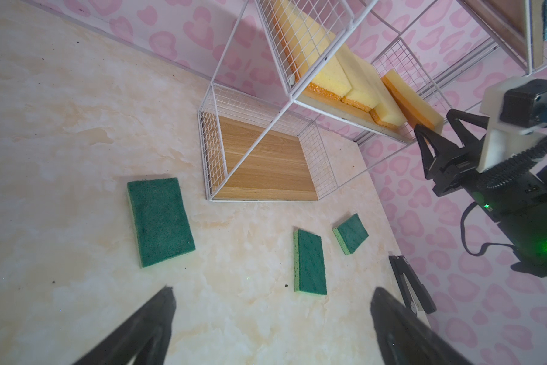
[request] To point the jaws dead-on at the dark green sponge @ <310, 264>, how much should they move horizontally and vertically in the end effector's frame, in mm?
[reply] Shift 85 millimeters right and 241 millimeters down.
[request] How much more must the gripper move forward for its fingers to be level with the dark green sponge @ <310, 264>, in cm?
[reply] Something like 24.3 centimeters.
